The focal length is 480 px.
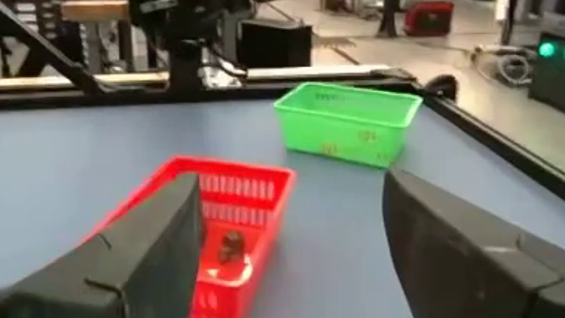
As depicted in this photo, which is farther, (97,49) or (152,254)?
(97,49)

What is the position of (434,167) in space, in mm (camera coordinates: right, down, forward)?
(168, 8, 556)

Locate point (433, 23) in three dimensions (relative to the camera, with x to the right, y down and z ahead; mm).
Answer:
(1414, -1289, 4594)

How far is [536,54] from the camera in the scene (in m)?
3.314

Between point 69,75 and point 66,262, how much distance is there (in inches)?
27.88

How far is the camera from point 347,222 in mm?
447

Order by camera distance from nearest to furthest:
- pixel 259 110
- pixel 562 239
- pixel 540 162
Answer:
pixel 562 239 < pixel 540 162 < pixel 259 110

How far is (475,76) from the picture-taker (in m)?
3.812

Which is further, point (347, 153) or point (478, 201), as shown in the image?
point (347, 153)

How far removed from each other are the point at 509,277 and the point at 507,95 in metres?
3.787

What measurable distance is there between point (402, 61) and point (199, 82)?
3350mm

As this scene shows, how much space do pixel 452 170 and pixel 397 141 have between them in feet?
0.248

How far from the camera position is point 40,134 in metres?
0.600

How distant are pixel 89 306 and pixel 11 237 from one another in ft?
1.335

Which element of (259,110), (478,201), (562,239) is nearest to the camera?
(562,239)

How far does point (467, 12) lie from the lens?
4.840 metres

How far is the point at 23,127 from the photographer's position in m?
0.620

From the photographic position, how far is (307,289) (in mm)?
363

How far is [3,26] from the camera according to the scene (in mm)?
661

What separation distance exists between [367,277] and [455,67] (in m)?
3.689

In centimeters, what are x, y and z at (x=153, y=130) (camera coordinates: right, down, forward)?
(-17.1, -3.9, 62.9)

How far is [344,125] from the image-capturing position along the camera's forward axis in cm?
54.0

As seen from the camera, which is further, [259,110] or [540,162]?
[259,110]
